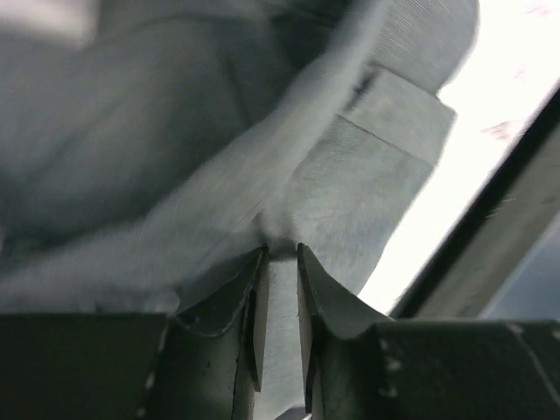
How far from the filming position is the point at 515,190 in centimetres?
26.1

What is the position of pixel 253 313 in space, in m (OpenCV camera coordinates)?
(-0.007, 0.023, 0.079)

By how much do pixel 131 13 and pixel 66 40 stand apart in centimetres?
1.9

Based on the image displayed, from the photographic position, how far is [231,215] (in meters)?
0.14

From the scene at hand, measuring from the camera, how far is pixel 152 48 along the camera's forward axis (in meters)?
0.11

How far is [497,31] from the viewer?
171 mm

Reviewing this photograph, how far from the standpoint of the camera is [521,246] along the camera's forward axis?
30.8 centimetres

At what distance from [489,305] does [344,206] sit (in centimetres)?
26.0

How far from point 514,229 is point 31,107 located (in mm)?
329

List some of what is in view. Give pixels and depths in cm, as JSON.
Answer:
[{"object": "grey shirt", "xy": [175, 157], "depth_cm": 12.1}]

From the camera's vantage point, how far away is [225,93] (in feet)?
0.40

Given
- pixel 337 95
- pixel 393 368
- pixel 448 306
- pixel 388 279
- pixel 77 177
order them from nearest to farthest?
pixel 393 368 < pixel 77 177 < pixel 337 95 < pixel 388 279 < pixel 448 306

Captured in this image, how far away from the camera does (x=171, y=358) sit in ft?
0.11

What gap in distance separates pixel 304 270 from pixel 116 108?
0.08 meters

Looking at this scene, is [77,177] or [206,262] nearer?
[77,177]

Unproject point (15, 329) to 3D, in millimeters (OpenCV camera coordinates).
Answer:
(-26, 11, 33)

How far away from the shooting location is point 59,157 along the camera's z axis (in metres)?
0.10
